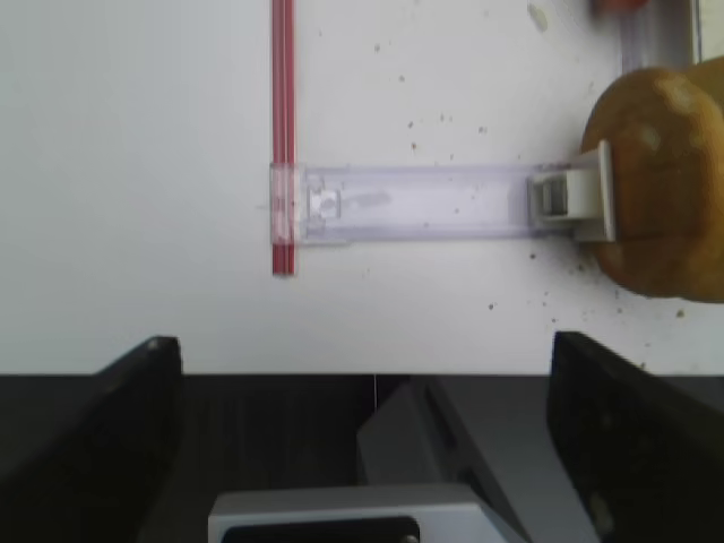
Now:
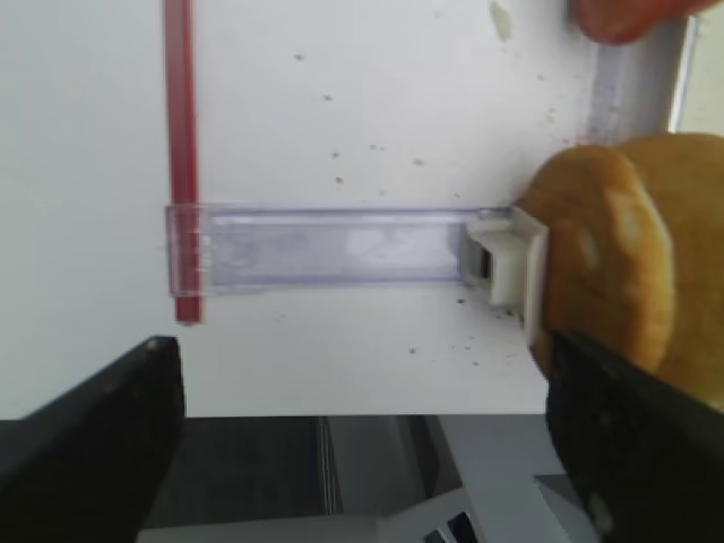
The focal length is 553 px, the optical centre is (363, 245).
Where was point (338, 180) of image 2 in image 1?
[414, 146]
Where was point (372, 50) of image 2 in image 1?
[441, 39]
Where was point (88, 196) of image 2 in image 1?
[205, 161]
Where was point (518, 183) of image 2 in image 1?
[569, 145]
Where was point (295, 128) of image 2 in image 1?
[379, 102]
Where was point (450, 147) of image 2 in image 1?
[509, 115]
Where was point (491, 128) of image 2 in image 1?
[542, 99]
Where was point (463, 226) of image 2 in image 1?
[528, 179]
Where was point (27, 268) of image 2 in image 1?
[146, 226]
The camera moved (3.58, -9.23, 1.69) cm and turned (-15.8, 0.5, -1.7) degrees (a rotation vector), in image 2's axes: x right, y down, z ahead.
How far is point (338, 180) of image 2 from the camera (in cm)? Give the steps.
Same point in image 1: (414, 146)
Lens distortion: small
Without the rotation = (414, 146) rotated by (15.8, -0.5, 1.7) degrees = (419, -22)
Shift in y = -22 - 180 = -202 px
Pixels from centre = -22 - 245 = -267 px
Depth = (focal length * move down - pixels from centre * move ahead) / shift = (553 * (-9.23) - (-267) * 1.69) / (-202) = (-5104.19 - (-451.23)) / (-202) = -4652.96 / (-202) = 23.0 cm
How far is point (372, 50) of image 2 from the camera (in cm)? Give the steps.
Same point in image 1: (441, 39)
Lens distortion: small
Without the rotation = (441, 39) rotated by (15.8, -0.5, 1.7) degrees = (458, -157)
Shift in y = -157 - 50 = -207 px
Pixels from centre = -157 - 245 = -402 px
Depth = (focal length * move down - pixels from centre * move ahead) / shift = (553 * (-9.23) - (-402) * 1.69) / (-207) = (-5104.19 - (-679.38)) / (-207) = -4424.81 / (-207) = 21.4 cm
